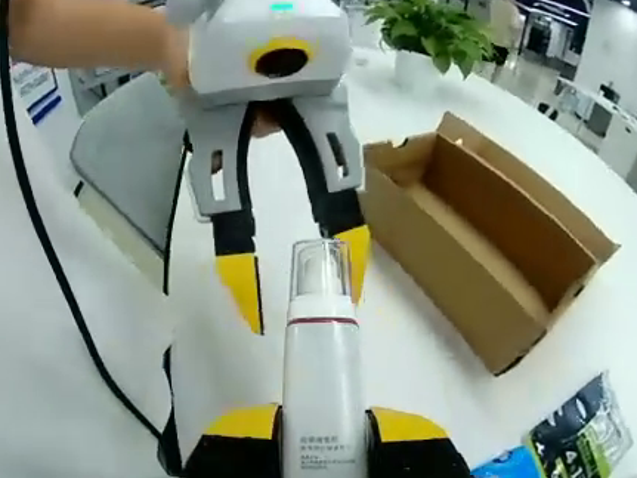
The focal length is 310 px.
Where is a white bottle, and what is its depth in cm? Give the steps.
Pixel: (321, 395)
Edge pixels: (282, 392), (361, 391)
Apparent size = sqrt((361 - 282)^2 + (392 - 391)^2) = 79 px
True size: about 2.6 cm
Distance = focal length * true size / apparent size = 310 * 2.6 / 79 = 10.2 cm
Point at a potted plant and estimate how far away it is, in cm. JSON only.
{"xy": [441, 33], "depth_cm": 58.9}
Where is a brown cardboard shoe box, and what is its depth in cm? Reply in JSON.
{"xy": [486, 233], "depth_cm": 38.4}
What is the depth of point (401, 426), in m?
0.09
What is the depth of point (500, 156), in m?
0.45
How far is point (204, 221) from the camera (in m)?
0.16
